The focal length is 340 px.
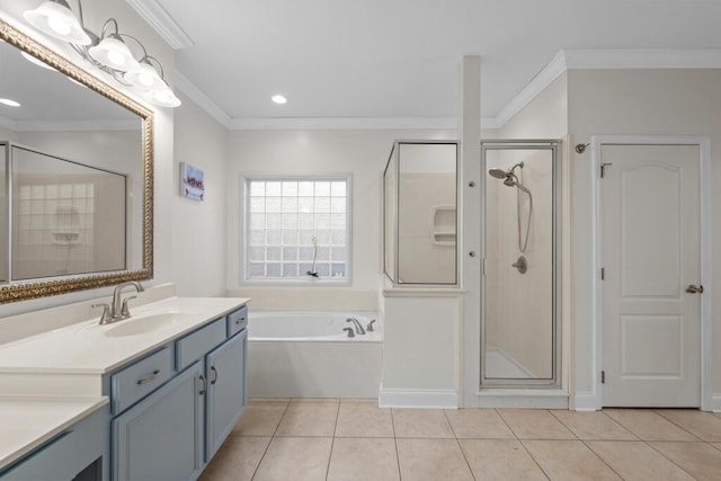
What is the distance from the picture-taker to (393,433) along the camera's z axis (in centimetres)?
226

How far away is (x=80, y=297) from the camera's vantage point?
1.67 meters

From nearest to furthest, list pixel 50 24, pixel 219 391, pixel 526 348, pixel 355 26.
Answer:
pixel 50 24, pixel 219 391, pixel 355 26, pixel 526 348

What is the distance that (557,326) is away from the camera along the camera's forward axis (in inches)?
104

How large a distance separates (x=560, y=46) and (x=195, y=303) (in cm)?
312

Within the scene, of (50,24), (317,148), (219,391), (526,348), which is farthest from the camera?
(317,148)

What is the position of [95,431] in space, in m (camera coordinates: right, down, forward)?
(-0.82, 0.60, 1.05)

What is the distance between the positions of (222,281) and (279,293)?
65cm

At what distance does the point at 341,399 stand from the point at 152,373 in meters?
1.74

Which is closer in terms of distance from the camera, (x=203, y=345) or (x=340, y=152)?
(x=203, y=345)

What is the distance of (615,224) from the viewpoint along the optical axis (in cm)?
256

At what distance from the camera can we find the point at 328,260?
400 centimetres

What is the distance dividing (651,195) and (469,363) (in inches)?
73.3

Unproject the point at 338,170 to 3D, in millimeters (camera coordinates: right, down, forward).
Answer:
(-253, -803, 3885)

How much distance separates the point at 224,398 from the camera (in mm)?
1894

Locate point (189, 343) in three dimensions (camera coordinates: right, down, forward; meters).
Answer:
(-0.79, 0.48, 1.57)

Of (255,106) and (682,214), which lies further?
(255,106)

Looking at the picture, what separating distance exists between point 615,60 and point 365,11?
6.33ft

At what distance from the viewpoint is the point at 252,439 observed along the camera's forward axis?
2.15 m

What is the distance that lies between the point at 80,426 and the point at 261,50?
246 centimetres

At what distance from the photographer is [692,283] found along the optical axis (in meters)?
2.53

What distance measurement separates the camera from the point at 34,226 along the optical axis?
1420mm

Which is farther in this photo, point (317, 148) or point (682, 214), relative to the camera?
point (317, 148)
